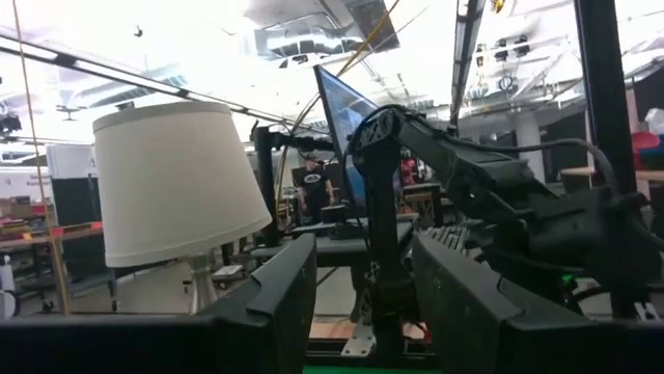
**Question:** Which is farther away in this picture, point x=46, y=234 or point x=296, y=309?
**Answer:** point x=46, y=234

**Question:** How far is point x=410, y=29 located from point x=601, y=94? Answer in mm.
**Answer:** approx. 3486 millimetres

**Question:** Where along the depth axis is point x=614, y=309, counting from the camera? Answer in mm.
**Answer:** approx. 477 millimetres

**Question:** which one closer to camera, point x=601, y=94 or point x=308, y=240?
**Answer:** point x=308, y=240

**Question:** Which is nearest the camera out of point x=410, y=29 and point x=174, y=345?
**Answer:** point x=174, y=345

**Question:** dist point x=46, y=234 to point x=308, y=240? Answer in mm.
**Answer:** approx. 4630 millimetres

